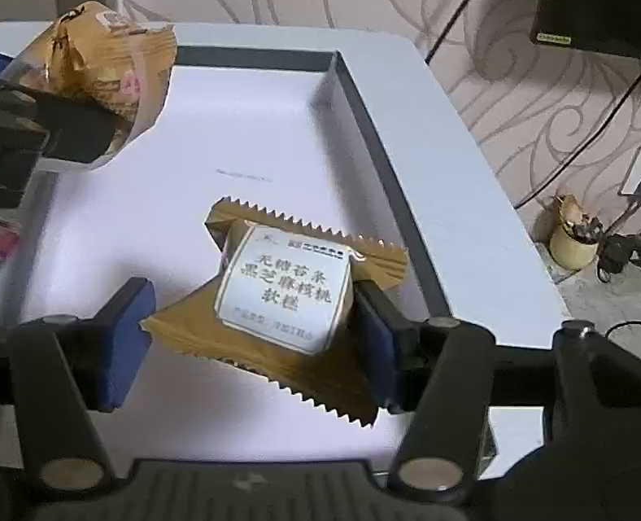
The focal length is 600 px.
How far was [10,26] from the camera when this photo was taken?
45.0 centimetres

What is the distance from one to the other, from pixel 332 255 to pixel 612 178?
2.726ft

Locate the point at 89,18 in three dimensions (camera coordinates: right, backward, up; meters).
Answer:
(-0.067, -0.157, 0.069)

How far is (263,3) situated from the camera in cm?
60.2

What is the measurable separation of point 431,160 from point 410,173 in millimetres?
23

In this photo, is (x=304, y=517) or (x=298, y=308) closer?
(x=304, y=517)

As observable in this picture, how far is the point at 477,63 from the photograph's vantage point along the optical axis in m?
0.68

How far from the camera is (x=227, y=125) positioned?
0.38 meters

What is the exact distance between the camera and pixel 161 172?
0.34m

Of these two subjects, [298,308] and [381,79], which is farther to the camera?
[381,79]

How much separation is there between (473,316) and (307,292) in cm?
18.9

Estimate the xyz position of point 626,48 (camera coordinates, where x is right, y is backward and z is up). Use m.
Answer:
(0.355, -0.598, 0.222)

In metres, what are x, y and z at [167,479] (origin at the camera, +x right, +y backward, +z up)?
(-0.015, -0.059, -0.023)

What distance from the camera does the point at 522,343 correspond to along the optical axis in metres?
0.29

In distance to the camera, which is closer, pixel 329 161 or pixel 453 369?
pixel 453 369

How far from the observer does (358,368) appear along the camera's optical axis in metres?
0.12

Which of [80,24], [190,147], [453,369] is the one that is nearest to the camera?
[453,369]

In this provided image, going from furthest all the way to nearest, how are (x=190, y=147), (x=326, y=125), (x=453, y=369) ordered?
(x=326, y=125), (x=190, y=147), (x=453, y=369)

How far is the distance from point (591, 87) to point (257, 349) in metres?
0.73

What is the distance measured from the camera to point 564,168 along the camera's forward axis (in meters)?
0.81

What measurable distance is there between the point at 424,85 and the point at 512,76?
29.2 centimetres

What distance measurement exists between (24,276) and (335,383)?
0.20 m

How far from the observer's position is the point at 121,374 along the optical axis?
0.10m
